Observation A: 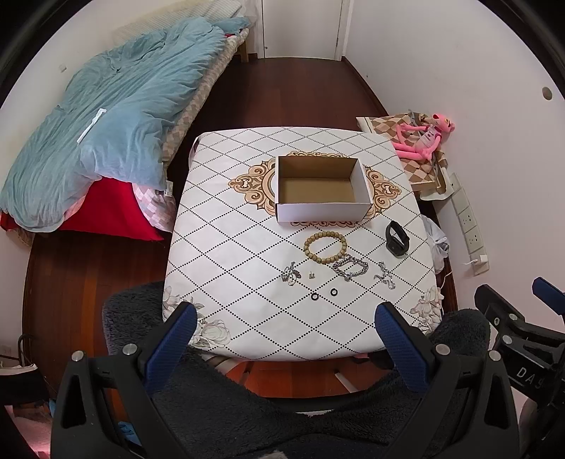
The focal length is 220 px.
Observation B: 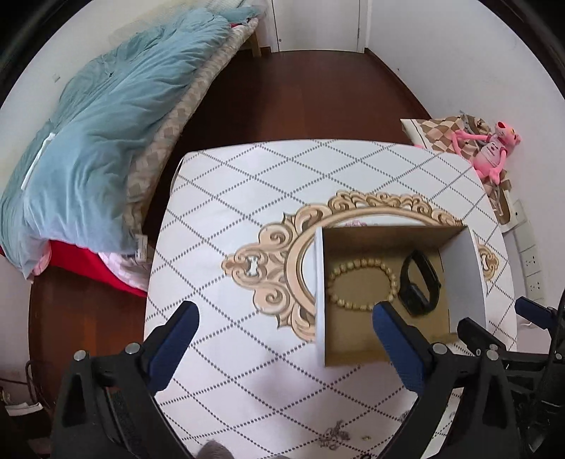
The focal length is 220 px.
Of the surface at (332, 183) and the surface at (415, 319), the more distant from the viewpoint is the surface at (332, 183).
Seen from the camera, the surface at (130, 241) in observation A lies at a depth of 35.5 in.
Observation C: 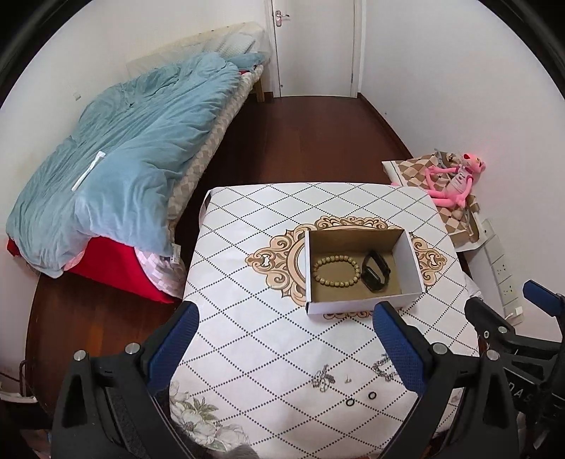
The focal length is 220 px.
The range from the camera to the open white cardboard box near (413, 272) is 12.0 in.
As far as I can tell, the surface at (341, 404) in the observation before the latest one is 7.2 in from the camera.
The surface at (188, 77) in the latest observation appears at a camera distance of 42.6 in.
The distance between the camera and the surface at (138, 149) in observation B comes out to 13.3 in.
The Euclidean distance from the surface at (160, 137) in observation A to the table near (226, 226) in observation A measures 13.4 in.
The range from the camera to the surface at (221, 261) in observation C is 15.9 in.
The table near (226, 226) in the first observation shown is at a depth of 17.1 in.
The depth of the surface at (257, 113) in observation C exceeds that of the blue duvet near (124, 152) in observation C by 55.0 in.
